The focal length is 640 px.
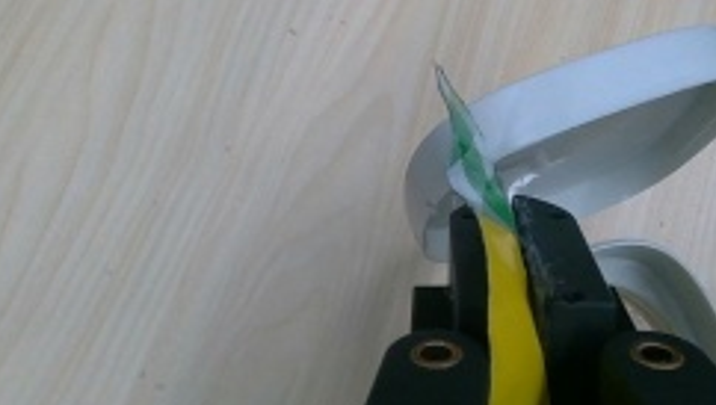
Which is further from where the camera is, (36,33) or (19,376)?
(36,33)

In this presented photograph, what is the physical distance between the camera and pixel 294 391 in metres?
0.270

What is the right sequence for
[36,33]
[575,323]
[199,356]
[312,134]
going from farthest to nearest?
1. [36,33]
2. [312,134]
3. [199,356]
4. [575,323]

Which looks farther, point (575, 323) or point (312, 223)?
point (312, 223)

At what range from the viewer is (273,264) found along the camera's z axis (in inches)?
11.20

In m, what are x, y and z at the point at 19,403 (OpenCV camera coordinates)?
(-0.134, 0.081, 0.276)

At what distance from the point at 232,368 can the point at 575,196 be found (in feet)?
0.545

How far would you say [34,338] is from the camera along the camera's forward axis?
0.927 ft

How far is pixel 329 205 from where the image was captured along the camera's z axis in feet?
0.952

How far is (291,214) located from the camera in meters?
0.290

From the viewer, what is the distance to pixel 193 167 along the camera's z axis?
299mm

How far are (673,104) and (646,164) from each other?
0.028 meters

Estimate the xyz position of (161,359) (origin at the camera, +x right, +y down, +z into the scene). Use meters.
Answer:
(-0.080, 0.065, 0.277)

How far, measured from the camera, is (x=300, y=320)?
10.92 inches

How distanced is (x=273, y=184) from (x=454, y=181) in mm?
207

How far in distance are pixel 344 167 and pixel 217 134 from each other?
0.059 meters

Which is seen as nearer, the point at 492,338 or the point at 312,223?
the point at 492,338

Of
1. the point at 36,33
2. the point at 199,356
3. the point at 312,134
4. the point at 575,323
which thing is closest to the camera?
the point at 575,323

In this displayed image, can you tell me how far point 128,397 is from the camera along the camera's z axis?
10.78 inches

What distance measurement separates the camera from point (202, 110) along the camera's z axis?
0.306 meters

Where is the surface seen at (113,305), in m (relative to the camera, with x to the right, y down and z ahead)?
(-0.100, 0.043, 0.284)
